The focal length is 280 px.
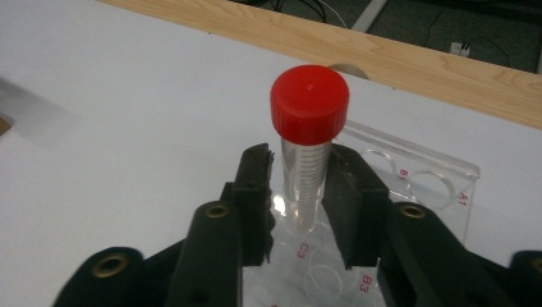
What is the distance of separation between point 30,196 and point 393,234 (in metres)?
0.250

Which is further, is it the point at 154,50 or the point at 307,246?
the point at 154,50

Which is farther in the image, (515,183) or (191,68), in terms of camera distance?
(191,68)

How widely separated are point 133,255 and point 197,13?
37.8 centimetres

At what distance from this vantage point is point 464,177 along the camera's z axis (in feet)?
0.634

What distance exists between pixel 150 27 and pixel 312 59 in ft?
0.625

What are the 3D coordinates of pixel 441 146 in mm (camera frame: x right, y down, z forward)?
(129, -5, 208)

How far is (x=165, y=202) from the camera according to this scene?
0.640ft

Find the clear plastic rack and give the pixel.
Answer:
[441,175]

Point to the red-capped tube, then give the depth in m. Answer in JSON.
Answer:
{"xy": [308, 154], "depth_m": 0.073}

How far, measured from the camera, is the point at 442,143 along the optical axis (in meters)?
0.209

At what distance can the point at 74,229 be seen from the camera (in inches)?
7.39

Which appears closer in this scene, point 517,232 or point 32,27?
point 517,232

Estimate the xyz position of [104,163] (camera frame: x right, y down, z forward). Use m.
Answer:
(-0.131, 0.008, 0.217)

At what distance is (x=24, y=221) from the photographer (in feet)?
0.633

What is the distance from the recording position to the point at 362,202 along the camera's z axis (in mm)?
72

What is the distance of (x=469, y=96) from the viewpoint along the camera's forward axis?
0.850ft

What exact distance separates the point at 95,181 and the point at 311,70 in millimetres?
207

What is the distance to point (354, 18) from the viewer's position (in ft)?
4.545
